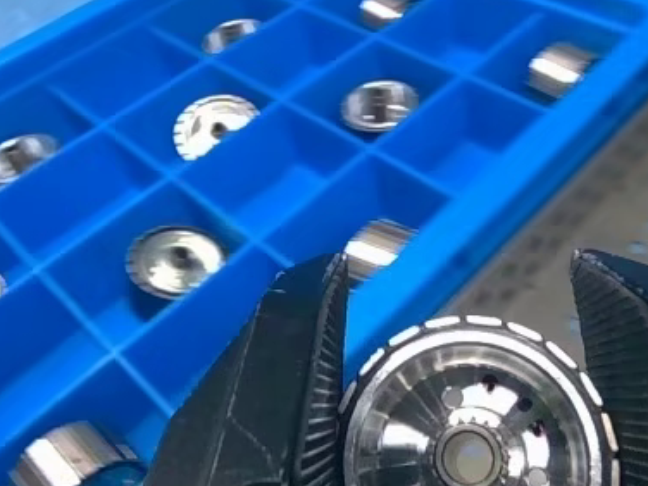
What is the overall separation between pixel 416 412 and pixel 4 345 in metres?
0.211

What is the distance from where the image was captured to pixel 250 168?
29.6 cm

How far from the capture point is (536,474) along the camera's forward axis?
83 mm

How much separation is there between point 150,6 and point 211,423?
321 millimetres

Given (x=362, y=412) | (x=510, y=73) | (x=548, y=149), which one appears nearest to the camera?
(x=362, y=412)

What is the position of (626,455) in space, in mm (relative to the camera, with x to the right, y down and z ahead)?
(37, 26, 83)

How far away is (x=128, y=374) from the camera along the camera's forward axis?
225mm

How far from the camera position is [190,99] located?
31.9 centimetres

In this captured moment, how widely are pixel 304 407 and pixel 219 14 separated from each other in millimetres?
340

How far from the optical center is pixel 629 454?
0.268ft

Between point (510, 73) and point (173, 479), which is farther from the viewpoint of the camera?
point (510, 73)

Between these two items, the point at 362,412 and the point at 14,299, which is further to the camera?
the point at 14,299

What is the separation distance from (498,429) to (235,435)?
0.037m

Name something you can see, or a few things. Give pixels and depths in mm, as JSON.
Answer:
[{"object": "metal rollers", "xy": [469, 466], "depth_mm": 85}]

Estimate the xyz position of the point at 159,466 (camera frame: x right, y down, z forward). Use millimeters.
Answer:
(-15, 20, 65)

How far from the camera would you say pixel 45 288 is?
10.09 inches

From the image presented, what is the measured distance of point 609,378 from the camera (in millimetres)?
91

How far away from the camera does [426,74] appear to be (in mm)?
300
